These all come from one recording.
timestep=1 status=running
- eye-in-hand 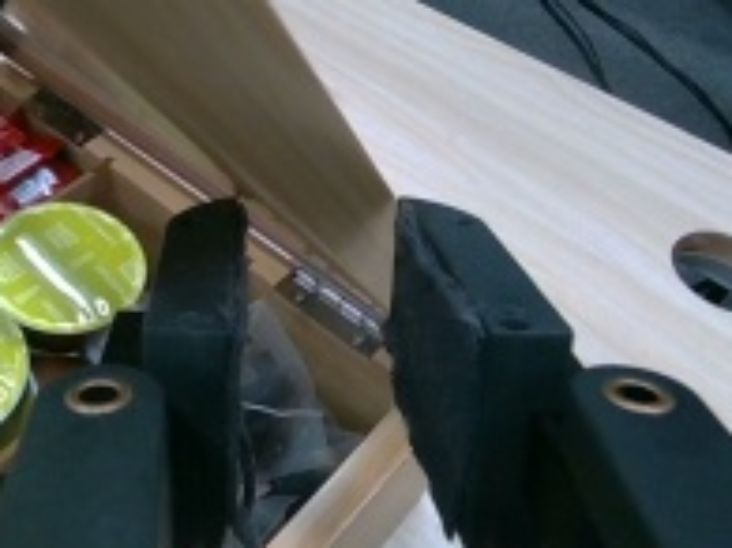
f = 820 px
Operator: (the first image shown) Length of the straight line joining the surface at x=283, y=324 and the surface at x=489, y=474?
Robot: 19.4 centimeters
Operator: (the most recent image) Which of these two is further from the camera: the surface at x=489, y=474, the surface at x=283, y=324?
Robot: the surface at x=283, y=324
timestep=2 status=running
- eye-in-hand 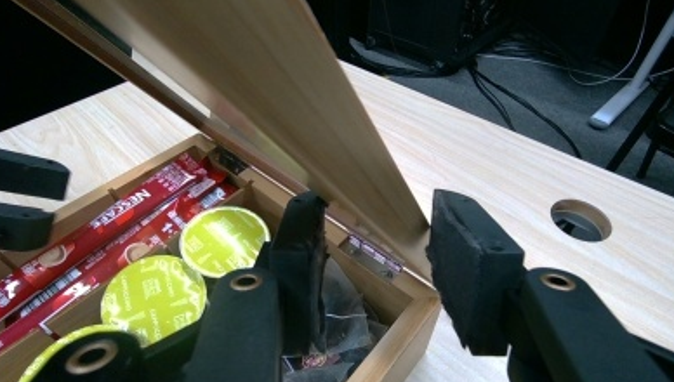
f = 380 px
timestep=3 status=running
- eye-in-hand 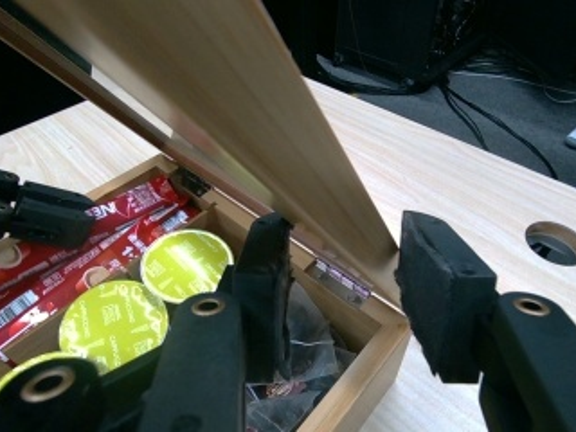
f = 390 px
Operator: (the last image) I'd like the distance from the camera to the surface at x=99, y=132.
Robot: 48.3 centimeters
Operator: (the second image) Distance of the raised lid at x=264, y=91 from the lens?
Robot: 5.2 centimeters
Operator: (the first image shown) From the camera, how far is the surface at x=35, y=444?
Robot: 6.1 centimeters
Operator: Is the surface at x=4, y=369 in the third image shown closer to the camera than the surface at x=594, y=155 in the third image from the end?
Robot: yes
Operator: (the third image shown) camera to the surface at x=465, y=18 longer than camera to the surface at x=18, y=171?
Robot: yes
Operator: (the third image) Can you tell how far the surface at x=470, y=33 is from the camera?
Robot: 181.6 centimeters
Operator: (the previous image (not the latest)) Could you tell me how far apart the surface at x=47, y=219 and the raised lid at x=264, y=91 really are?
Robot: 19.9 centimeters
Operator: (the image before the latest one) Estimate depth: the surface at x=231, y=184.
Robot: 27.7 centimeters
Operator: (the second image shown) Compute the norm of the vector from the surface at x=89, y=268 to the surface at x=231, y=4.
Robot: 23.6 centimeters
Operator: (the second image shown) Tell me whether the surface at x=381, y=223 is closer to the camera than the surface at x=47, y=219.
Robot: yes
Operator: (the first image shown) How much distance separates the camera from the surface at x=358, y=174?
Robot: 9.8 centimeters
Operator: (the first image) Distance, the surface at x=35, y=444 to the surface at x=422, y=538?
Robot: 25.3 centimeters
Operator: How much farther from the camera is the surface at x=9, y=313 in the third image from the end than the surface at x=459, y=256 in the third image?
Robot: 16.3 centimeters
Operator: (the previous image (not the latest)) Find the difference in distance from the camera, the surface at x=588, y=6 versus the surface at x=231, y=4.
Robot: 136.5 centimeters
